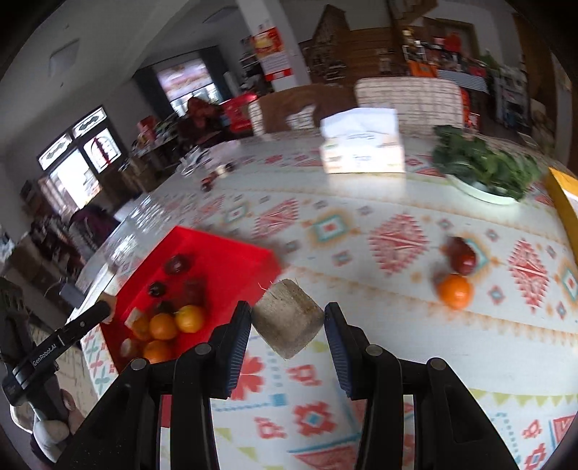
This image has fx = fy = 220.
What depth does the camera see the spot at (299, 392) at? 16.3 cm.
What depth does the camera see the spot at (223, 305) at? 25.4 cm.
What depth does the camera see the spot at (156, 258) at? 34.9 cm.
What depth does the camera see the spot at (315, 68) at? 241.7 cm.
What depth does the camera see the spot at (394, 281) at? 20.6 cm.
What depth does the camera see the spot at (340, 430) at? 12.8 cm.
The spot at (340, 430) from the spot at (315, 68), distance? 361.6 cm.
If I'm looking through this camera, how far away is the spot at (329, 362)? 17.4 cm.
